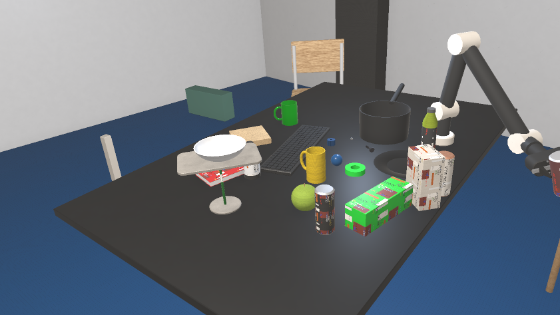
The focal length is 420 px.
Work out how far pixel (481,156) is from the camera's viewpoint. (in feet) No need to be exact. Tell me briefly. Around 5ft.
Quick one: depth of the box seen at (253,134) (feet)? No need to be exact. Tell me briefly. I'd estimate 6ft.
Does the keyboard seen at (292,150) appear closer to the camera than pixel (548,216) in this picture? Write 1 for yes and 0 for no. 1
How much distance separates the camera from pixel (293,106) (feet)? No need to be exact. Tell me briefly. Maybe 6ft.
